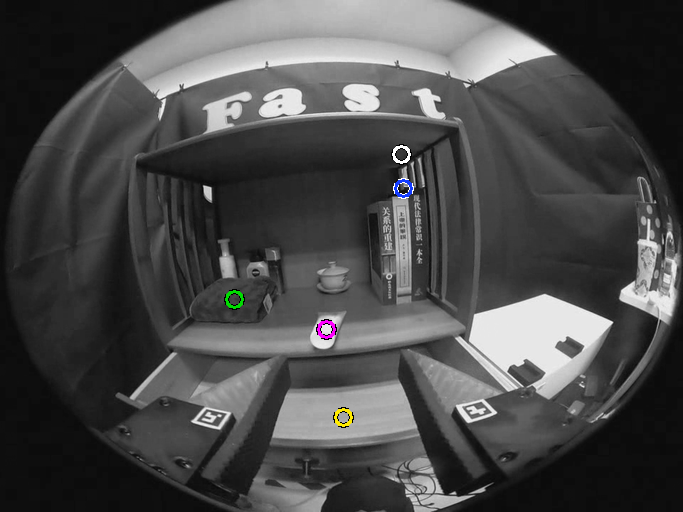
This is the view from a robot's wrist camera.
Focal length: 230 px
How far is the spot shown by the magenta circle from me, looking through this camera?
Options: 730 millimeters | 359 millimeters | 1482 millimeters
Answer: 359 millimeters
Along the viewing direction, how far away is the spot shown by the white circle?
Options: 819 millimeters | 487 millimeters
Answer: 487 millimeters
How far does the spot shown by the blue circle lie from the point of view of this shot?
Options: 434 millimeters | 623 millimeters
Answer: 623 millimeters
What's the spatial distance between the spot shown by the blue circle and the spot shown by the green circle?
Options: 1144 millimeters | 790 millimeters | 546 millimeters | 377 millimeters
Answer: 546 millimeters
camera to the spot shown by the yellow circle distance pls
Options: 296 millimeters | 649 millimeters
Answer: 296 millimeters
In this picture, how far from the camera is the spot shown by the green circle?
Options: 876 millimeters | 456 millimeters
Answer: 456 millimeters
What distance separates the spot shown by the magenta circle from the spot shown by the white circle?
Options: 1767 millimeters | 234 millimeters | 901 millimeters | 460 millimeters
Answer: 460 millimeters
